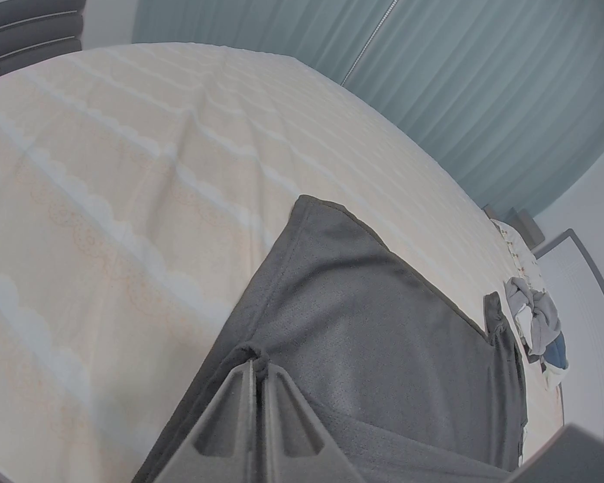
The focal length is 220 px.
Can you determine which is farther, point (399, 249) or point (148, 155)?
point (399, 249)

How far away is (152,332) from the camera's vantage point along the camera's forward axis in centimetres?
9.1

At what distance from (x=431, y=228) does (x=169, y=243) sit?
1.367ft

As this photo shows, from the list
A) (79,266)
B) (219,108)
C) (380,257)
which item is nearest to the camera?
(79,266)

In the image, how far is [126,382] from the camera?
0.071 m

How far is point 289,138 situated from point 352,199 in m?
0.117

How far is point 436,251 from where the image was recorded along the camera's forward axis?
0.341 m

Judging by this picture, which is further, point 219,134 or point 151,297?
point 219,134

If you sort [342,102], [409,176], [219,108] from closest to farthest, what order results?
1. [219,108]
2. [409,176]
3. [342,102]

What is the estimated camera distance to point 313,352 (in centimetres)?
12.4

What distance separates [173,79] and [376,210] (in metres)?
0.355

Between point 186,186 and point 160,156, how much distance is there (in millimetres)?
40

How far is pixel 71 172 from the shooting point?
4.17 inches

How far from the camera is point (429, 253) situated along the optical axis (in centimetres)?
32.1

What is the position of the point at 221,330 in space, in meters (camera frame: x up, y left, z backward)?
(-0.049, 0.042, -0.111)

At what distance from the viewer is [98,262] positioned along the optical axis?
0.302 feet

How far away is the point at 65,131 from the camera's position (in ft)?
0.389

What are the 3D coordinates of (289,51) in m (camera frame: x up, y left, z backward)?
(1.201, 0.025, -1.187)

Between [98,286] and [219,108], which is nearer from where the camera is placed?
[98,286]

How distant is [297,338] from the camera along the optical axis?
0.407ft

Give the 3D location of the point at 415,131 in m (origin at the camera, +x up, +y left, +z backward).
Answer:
(0.679, -0.723, -1.289)

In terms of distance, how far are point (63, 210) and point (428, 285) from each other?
0.341m

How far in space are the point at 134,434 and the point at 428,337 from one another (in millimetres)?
235
